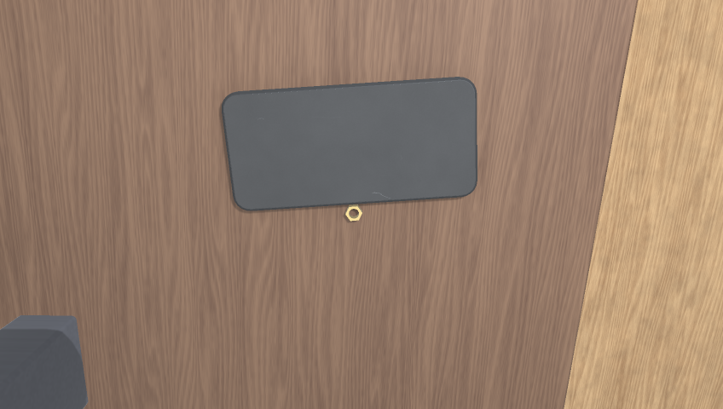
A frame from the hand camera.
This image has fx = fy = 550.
Operator: Tell me how far it is between the spot at pixel (265, 333) and the nut seen at (354, 217). (in millimetres) Digits only.
Robot: 108
Operator: Tell me which of the spot at pixel (699, 219) and the spot at pixel (404, 83) is more distant from the lens.
Robot: spot at pixel (699, 219)
Operator: Using depth, how far is the spot at pixel (480, 298) from the spot at pixel (699, 219)? (in millimetres) Digits only.
Robot: 1184
Operator: What distance is the phone seen at (352, 143) from the camera at? (in millimetres) Digits only.
Robot: 343
Operator: Camera distance of the spot at pixel (265, 333)? (in millimetres) Digits only.
Robot: 387
Operator: Camera-to-nut seen at (354, 217) range? (in millimetres) Digits only.
Robot: 361
Operator: What distance separates the spot at pixel (177, 360) from the camera? (in millimetres) Digits only.
Robot: 392
